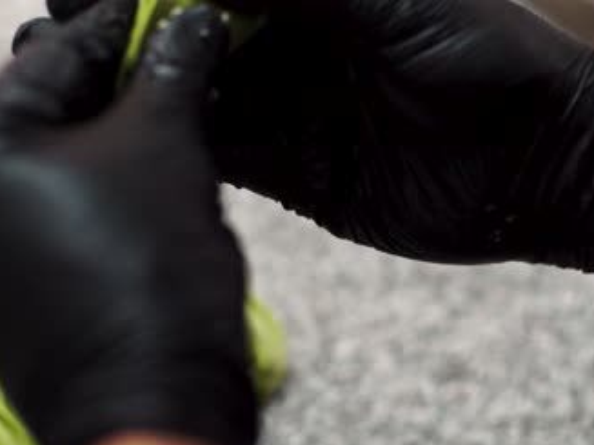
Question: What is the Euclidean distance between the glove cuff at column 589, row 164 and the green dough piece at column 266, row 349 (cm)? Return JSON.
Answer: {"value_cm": 18.1}

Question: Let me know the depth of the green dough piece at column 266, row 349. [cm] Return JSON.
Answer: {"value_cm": 73.2}

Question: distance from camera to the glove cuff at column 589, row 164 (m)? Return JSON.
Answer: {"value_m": 0.605}

